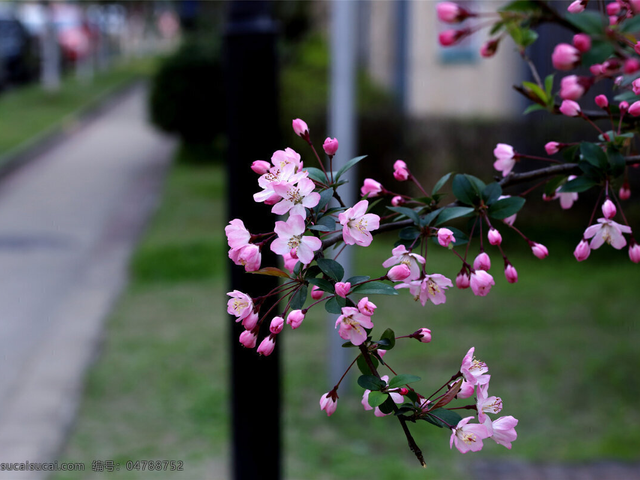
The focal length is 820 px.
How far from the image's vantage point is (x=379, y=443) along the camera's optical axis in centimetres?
434

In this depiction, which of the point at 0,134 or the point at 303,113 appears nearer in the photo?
the point at 303,113

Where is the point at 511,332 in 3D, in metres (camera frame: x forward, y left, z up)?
(5.76, -1.35, -0.65)

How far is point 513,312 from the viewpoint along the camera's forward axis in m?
6.17

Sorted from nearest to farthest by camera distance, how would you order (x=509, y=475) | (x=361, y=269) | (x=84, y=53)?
(x=509, y=475) < (x=361, y=269) < (x=84, y=53)

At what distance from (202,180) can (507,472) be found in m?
8.30

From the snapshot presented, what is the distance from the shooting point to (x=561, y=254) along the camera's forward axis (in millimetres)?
7565

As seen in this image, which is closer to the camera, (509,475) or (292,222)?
(292,222)

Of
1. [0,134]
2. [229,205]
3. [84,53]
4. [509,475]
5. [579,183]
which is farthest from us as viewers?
[84,53]

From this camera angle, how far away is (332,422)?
4.60 meters

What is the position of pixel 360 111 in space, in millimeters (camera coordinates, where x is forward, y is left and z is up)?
(8235, -405, 1297)

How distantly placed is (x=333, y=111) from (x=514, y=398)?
6.61 ft

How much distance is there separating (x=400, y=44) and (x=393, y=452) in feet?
22.0

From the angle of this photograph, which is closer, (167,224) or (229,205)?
(229,205)

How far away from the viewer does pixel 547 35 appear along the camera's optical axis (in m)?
7.59

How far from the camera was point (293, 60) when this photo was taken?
47.6ft

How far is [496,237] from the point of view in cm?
107

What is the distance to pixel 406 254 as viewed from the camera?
101 cm

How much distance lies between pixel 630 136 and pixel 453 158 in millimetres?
6542

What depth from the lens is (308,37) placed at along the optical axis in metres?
16.9

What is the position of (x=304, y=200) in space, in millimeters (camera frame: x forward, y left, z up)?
(919, 18, 44)

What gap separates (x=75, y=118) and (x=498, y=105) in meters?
10.5

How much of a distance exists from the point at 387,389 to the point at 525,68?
8.07 m
